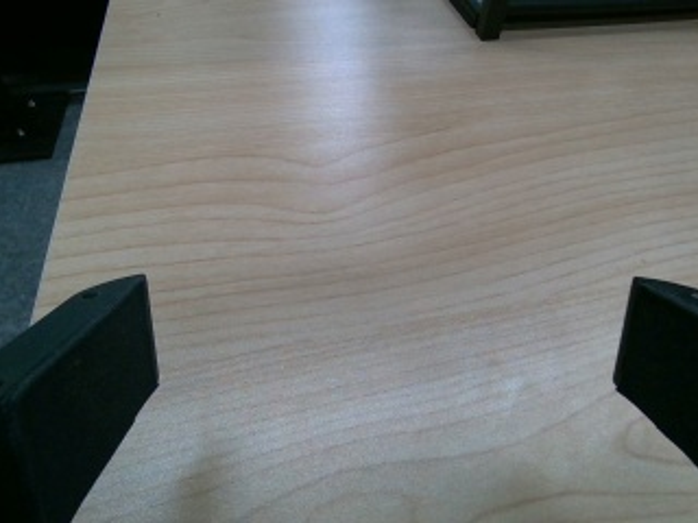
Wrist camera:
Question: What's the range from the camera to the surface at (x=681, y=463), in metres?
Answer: 0.112 metres

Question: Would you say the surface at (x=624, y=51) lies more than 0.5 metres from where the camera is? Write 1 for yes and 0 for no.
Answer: 0

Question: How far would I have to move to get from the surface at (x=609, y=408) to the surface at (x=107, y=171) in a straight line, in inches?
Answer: 7.0 inches

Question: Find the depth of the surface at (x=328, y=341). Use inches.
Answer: 5.1 inches

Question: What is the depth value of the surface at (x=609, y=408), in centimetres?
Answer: 12.0 centimetres

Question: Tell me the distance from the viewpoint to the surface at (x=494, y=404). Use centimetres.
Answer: 12.0 centimetres

